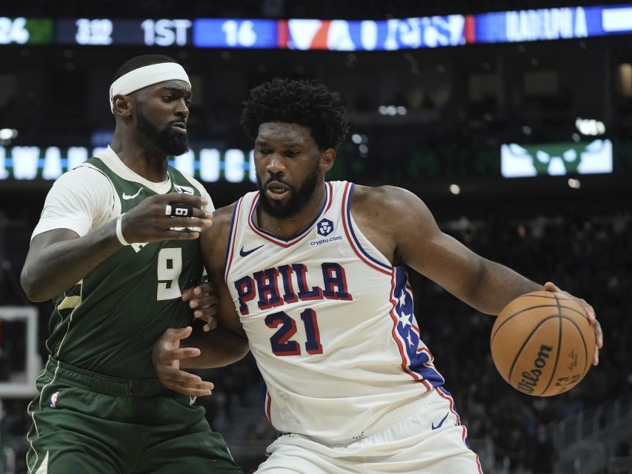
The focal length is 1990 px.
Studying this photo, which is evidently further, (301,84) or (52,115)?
(52,115)

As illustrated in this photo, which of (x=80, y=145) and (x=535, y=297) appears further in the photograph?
(x=80, y=145)

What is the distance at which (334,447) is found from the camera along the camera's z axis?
8157mm

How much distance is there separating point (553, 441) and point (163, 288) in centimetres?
2269

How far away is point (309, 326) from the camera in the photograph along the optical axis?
834 cm

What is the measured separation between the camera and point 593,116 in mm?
43694

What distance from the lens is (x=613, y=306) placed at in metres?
42.0

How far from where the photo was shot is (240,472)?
8.78 meters

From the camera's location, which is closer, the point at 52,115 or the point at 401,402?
the point at 401,402

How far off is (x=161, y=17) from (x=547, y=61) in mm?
10572

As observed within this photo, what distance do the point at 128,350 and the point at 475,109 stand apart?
1674 inches

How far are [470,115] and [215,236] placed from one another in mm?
41753

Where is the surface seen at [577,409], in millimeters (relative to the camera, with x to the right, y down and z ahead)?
(4745, 3139, 36217)

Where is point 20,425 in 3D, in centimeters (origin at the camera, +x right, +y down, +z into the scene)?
(-557, 355, 3753)

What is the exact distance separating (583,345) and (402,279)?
97cm

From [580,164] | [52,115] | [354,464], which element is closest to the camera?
[354,464]

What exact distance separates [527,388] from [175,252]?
5.56 feet

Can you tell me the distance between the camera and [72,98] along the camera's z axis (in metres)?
52.0

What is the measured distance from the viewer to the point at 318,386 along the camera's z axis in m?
8.23

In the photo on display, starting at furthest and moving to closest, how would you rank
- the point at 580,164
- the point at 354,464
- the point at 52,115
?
the point at 52,115 → the point at 580,164 → the point at 354,464

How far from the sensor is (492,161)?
4174 centimetres

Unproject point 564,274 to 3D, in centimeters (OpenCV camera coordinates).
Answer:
(548, 82, 4397)

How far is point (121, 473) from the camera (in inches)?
336
